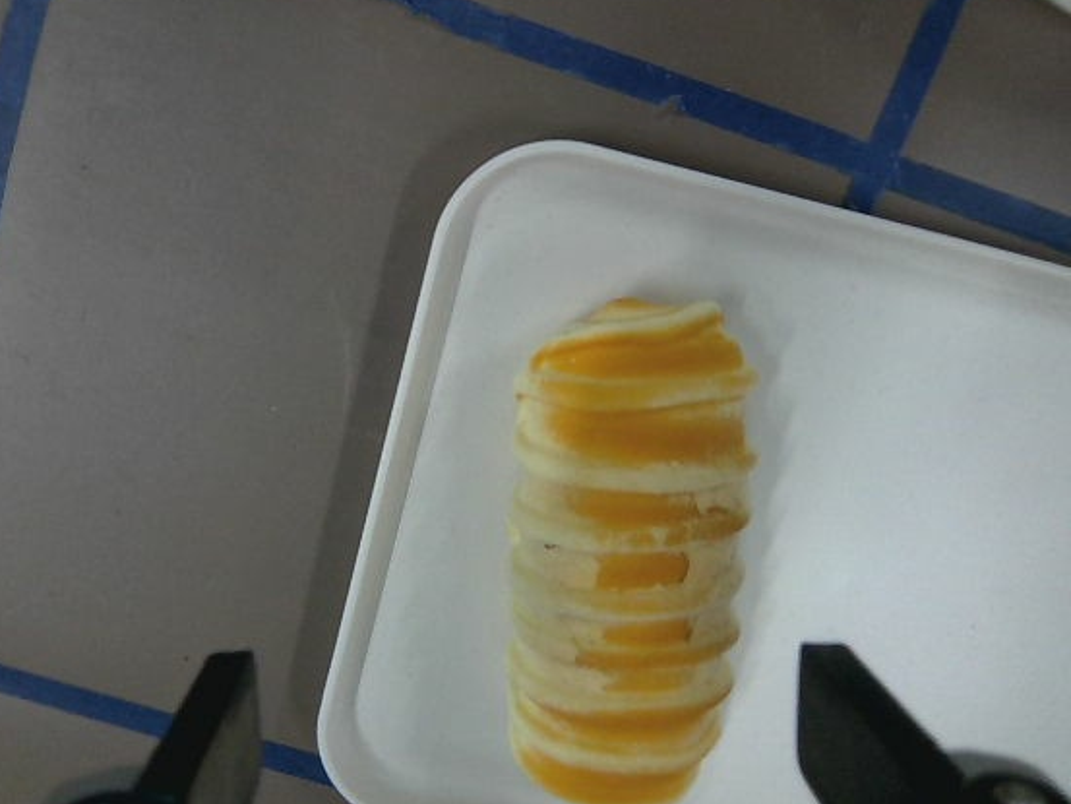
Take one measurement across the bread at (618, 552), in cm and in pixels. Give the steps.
Actual size ≈ 6.2 cm
Edge pixels: (512, 546), (741, 560)
Size in the image = √((741 − 512)² + (560 − 546)²) = 229 px
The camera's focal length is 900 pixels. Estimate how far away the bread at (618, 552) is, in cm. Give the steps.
Distance from the camera = focal length × actual size ÷ size in the image = 900 × 6.2 ÷ 229 = 24.4 cm
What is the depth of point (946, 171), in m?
0.253
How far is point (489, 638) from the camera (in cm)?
28.2
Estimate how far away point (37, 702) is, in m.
0.291
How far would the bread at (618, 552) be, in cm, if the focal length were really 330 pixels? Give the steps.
Distance from the camera = focal length × actual size ÷ size in the image = 330 × 6.2 ÷ 229 = 8.9 cm
